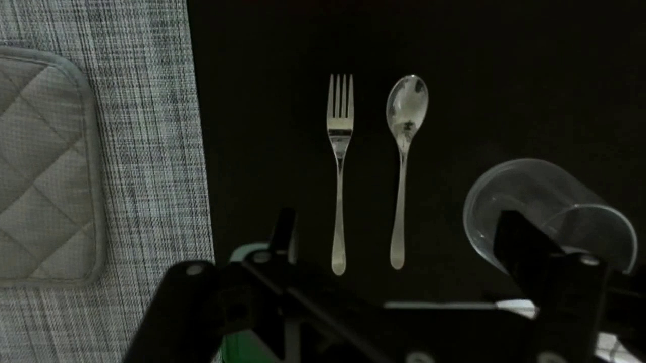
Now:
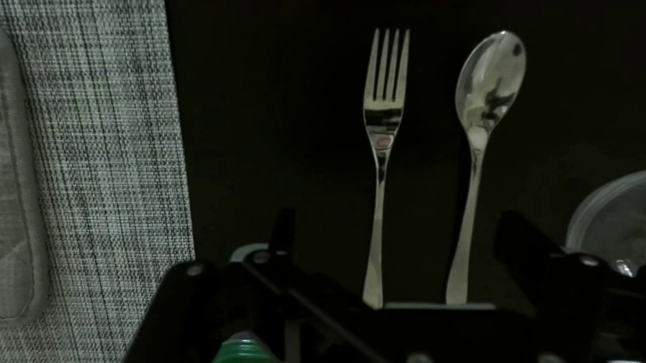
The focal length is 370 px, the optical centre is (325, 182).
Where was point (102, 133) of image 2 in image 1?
[148, 144]
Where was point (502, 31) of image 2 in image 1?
[412, 74]
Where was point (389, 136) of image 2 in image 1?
[345, 143]
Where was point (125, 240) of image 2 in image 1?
[162, 220]
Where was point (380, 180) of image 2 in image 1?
[339, 173]
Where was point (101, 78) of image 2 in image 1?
[149, 107]
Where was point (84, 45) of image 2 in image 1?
[138, 86]
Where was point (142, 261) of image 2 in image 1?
[173, 235]
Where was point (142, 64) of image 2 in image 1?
[177, 97]
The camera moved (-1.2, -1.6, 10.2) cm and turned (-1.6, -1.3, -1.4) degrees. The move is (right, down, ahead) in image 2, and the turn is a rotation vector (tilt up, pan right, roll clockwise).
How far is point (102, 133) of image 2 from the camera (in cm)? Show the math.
Match in image 1: (148, 144)
Lens distortion: small
Corrected for the turn = (148, 144) rotated by (1.6, 1.3, 1.4) degrees = (159, 130)
Disparity in x = 159 - 102 = 57 px
Pixels from centre = 159 - 325 = -166 px
Depth = (focal length · move right - pixels from centre · move ahead) / disparity = (370 · (-1.2) - (-166) · 10.2) / 57 = (-444 - (-1693.2)) / 57 = 1249.2 / 57 = 21.9 cm
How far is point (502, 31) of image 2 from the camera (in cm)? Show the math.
Match in image 1: (412, 74)
Lens distortion: small
Corrected for the turn = (412, 74) rotated by (1.6, 1.3, 1.4) degrees = (424, 64)
Disparity in x = 424 - 502 = -78 px
Pixels from centre = 424 - 325 = 99 px
Depth = (focal length · move right - pixels from centre · move ahead) / disparity = (370 · (-1.2) - 99 · 10.2) / (-78) = (-444 - 1009.8) / (-78) = -1453.8 / (-78) = 18.6 cm
